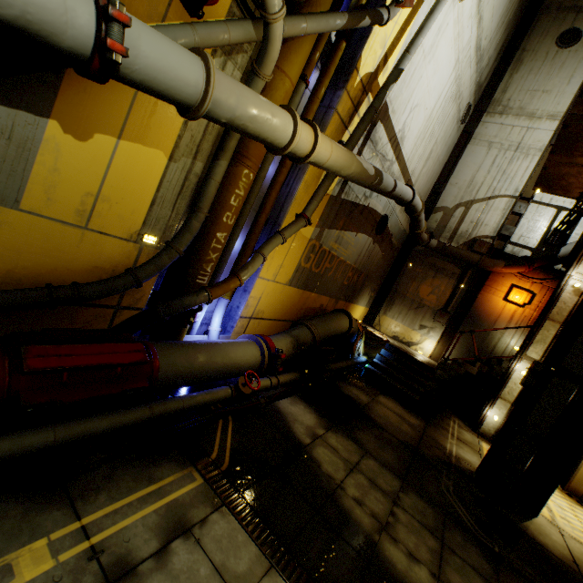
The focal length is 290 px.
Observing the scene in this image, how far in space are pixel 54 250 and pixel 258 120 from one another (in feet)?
9.63

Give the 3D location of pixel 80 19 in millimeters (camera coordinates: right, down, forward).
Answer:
(-1472, -1898, 2035)

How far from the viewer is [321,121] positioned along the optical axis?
6.45 m

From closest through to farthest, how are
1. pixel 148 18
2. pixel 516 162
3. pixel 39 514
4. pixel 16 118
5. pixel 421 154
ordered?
pixel 39 514, pixel 16 118, pixel 148 18, pixel 421 154, pixel 516 162

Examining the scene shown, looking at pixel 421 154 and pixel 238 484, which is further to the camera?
pixel 421 154

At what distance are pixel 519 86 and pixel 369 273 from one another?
35.0 feet

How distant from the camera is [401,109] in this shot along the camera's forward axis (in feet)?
27.8

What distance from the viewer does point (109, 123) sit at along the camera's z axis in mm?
3422

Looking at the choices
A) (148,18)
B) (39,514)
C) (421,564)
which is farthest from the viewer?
(421,564)

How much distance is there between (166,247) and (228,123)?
2.09 metres

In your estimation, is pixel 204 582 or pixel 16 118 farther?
pixel 16 118

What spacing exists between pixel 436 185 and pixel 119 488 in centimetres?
1566

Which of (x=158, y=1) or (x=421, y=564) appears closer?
(x=158, y=1)

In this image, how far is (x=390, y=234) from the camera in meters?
12.4

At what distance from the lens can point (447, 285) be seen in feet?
43.8

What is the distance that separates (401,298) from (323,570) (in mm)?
12593

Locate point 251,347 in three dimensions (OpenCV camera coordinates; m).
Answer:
(-0.80, 1.14, 5.91)

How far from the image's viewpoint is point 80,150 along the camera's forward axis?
3328 millimetres

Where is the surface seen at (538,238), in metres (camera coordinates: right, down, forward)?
(10.09, -2.17, 11.89)

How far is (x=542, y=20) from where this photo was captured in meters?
12.8

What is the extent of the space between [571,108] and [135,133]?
862cm

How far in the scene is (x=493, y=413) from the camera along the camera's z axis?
9.85 m

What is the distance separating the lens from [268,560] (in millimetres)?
2893
